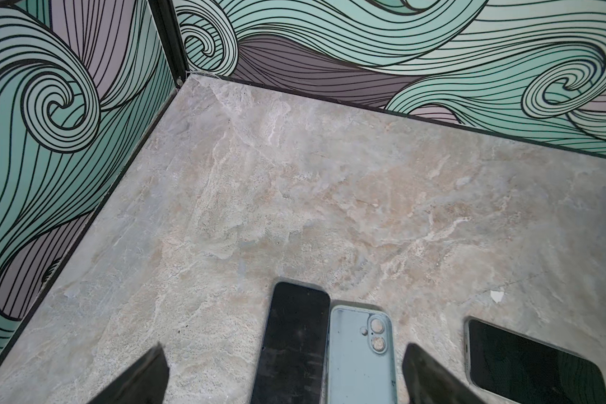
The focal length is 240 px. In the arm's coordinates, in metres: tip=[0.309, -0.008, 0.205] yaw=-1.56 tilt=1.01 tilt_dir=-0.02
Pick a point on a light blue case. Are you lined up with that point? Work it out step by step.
Light blue case: at (360, 379)
Going straight down, the gripper lands at: (270, 367)
Offset right in the image ≈ 0.100 m
Offset up in the image ≈ -0.011 m
Image right, in the arm's axes = (cos(yaw), sin(yaw)) = (cos(-1.56), sin(-1.56)) = (0.011, -1.000)
Image up, in the arm's axes = (-sin(yaw), cos(yaw)) = (1.000, 0.011)
Move = offset right × image right + offset up × image up = 0.100 × (0.011, -1.000) + (-0.011) × (1.000, 0.011) = (-0.010, -0.100) m
Target = tip + move = (0.309, -0.008) + (-0.010, -0.100) = (0.299, -0.108) m
Length of the move = √((-0.010)² + (-0.100)²) = 0.100 m
Lined up (within 0.02 m)? 0.100 ≥ 0.02, so no
